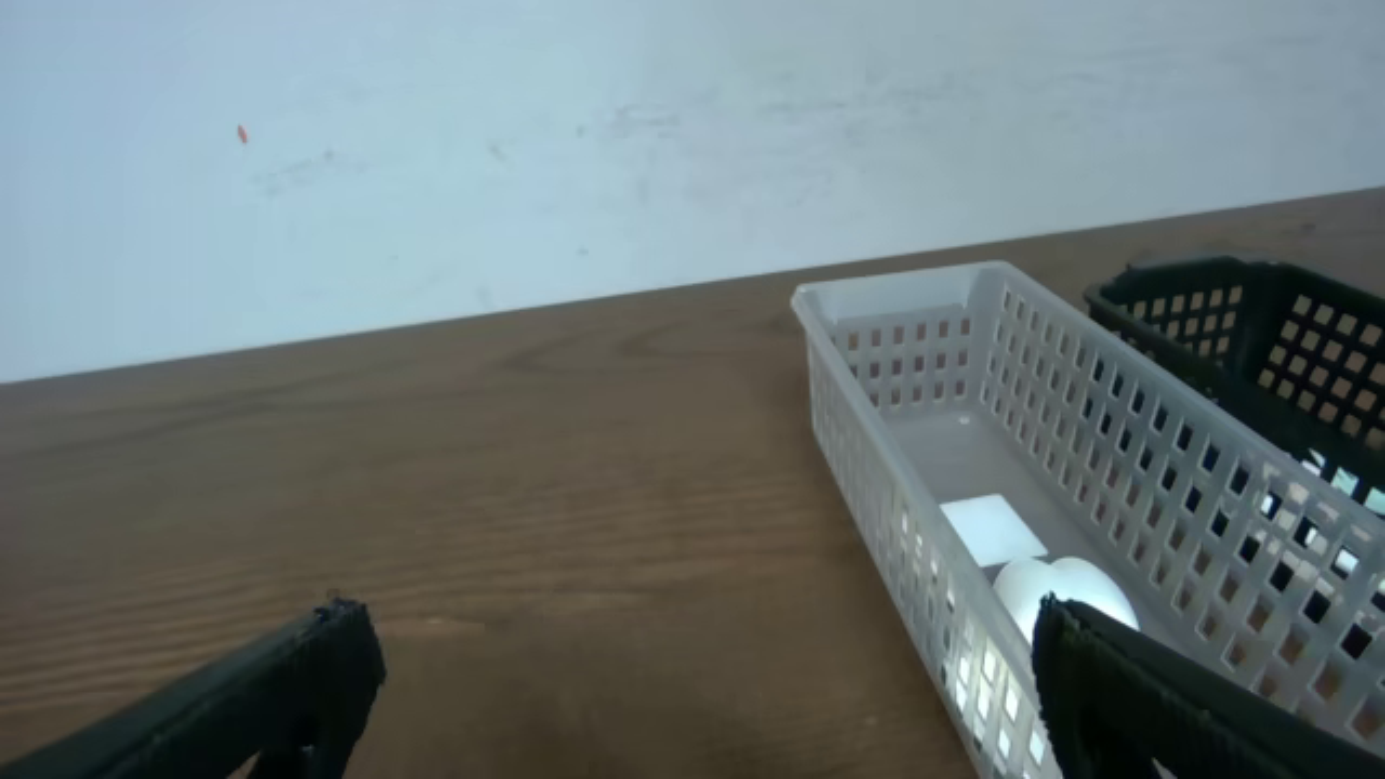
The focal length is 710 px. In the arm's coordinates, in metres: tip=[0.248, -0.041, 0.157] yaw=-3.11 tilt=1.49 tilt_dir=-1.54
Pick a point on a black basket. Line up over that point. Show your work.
Black basket: pixel (1262, 332)
Going straight down, the gripper lands: below the image
Error right in the image ~ 0.306 m
Error up in the image ~ 0.280 m
Image right, in the arm's axes = (cos(yaw), sin(yaw)) = (cos(-3.11), sin(-3.11)) = (-1.000, -0.032)
Image up, in the arm's axes = (-sin(yaw), cos(yaw)) = (0.032, -1.000)
Move = error right * image right + error up * image up = 0.306 * (-1.000, -0.032) + 0.280 * (0.032, -1.000) = (-0.297, -0.290) m
Goal = tip + move = (0.248, -0.041) + (-0.297, -0.290) = (-0.049, -0.331) m
Distance to move = sqrt((-0.297)**2 + (-0.290)**2) = 0.415 m
Lined up to begin with (within 0.02 m)? 0.415 >= 0.02, so no
